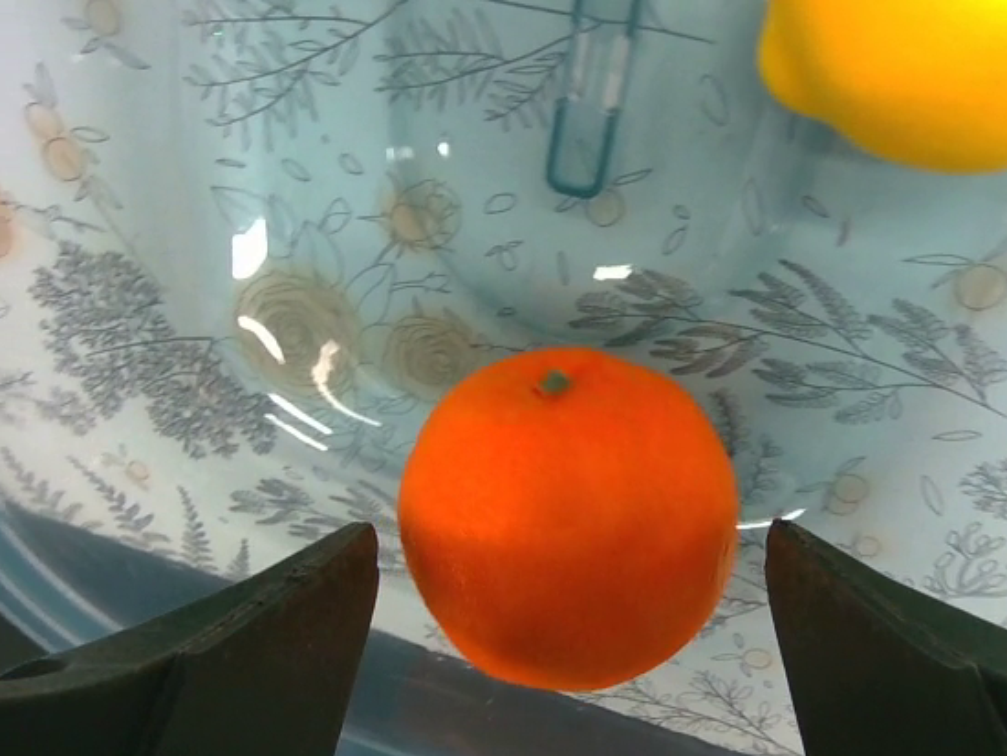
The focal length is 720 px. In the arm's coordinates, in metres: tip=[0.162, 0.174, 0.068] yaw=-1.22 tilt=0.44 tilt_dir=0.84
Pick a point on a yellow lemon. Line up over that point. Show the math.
Yellow lemon: at (982, 83)
Going straight down, the gripper lands at: (570, 539)
Error right in the image ~ 0.058 m
Error up in the image ~ 0.085 m
Image right, in the arm's axes = (cos(yaw), sin(yaw)) = (cos(-1.22), sin(-1.22)) = (0.344, -0.939)
Image up, in the arm's axes = (-sin(yaw), cos(yaw)) = (0.939, 0.344)
Move = error right * image right + error up * image up = 0.058 * (0.344, -0.939) + 0.085 * (0.939, 0.344) = (0.100, -0.025) m
Target = tip + move = (0.162, 0.174) + (0.100, -0.025) = (0.262, 0.149) m
Distance to move = sqrt(0.100**2 + (-0.025)**2) = 0.103 m
Lined up before moving (within 0.02 m)? 0.103 >= 0.02, so no
